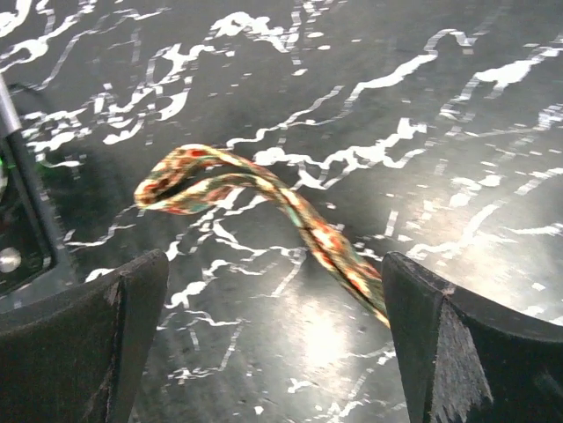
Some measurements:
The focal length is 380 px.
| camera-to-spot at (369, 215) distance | 10.0 inches |
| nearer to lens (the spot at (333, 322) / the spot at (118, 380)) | The spot at (118, 380) |
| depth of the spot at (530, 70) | 9.1 inches |
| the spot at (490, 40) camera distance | 9.4 inches |
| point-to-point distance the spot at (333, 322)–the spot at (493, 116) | 6.6 inches |
